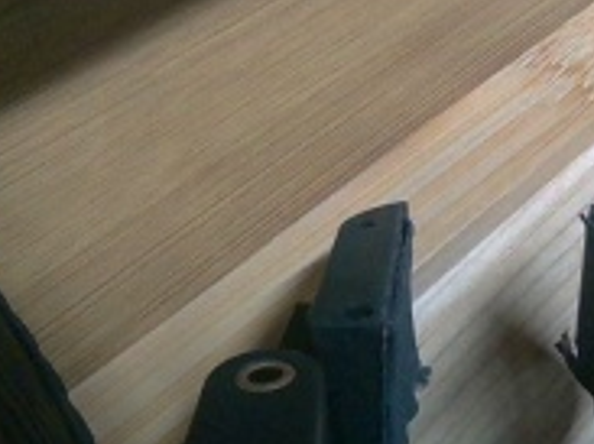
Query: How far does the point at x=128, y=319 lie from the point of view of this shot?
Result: 0.117 metres
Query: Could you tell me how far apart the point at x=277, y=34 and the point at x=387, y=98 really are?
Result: 0.029 metres
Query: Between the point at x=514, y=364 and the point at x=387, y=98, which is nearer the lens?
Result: The point at x=514, y=364
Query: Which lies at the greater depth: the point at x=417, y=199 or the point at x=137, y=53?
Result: The point at x=137, y=53
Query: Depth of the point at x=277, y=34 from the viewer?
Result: 0.150 metres
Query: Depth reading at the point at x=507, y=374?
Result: 0.107 metres
